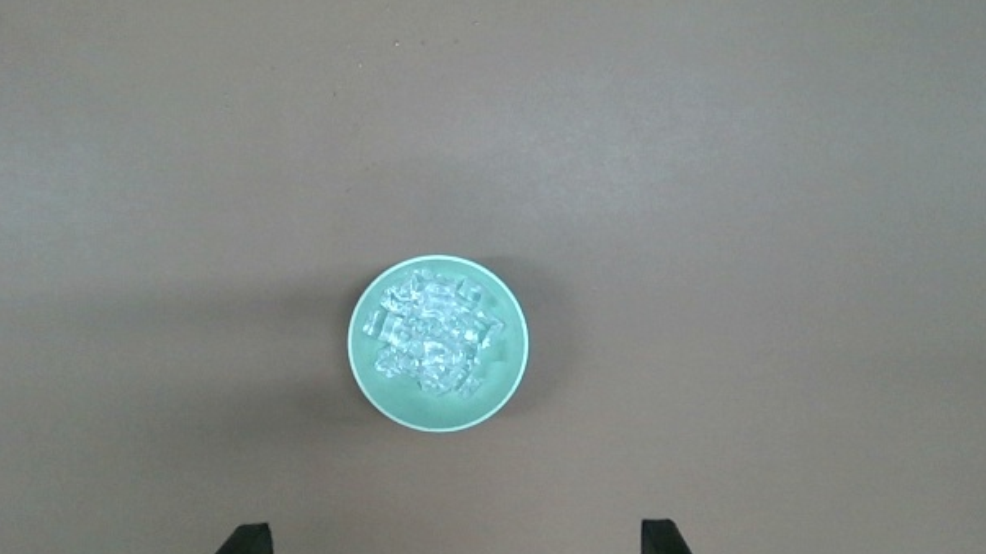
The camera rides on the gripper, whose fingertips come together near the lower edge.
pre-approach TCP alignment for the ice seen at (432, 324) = Left by 0.04 metres; up by 0.00 metres
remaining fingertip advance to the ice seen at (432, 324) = 0.33 metres
